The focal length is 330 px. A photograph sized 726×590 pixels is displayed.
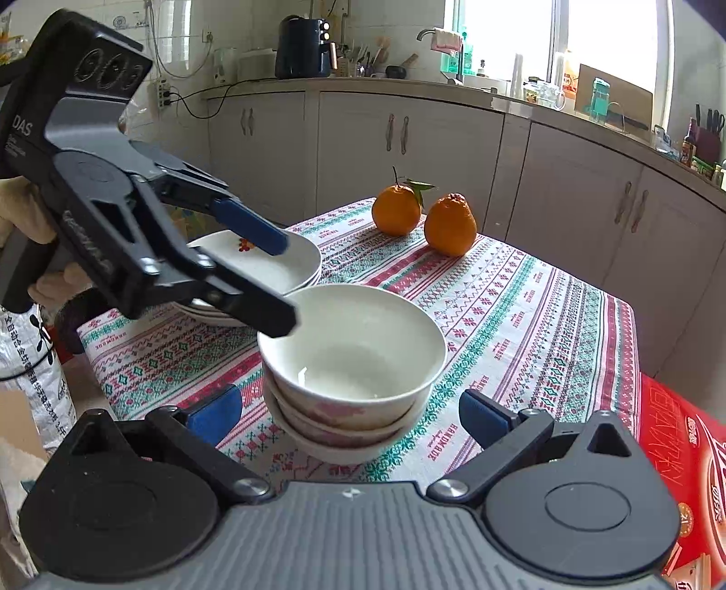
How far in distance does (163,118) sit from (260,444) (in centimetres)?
184.8

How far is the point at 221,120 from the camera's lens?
154.0 cm

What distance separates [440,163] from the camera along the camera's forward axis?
104.6 centimetres

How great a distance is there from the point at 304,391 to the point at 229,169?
1.868m

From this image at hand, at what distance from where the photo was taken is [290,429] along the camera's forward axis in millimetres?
183

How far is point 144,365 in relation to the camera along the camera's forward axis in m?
0.277

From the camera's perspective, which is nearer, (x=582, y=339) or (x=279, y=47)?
(x=582, y=339)

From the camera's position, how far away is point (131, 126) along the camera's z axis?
4.107 ft

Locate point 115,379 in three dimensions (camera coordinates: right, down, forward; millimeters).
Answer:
(-221, 63, 256)

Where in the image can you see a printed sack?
(32, 372)

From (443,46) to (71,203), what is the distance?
1499mm

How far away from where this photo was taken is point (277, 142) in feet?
4.628

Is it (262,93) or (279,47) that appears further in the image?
(262,93)

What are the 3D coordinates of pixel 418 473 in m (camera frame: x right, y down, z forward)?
(0.048, 0.115, 0.219)

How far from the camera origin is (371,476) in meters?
0.216

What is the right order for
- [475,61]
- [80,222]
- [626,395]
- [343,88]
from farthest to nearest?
[475,61]
[343,88]
[626,395]
[80,222]

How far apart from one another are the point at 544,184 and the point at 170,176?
1041 mm

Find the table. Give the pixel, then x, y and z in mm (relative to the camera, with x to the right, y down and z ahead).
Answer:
(522, 318), at (210, 8, 379)

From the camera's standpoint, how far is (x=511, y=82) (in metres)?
1.056
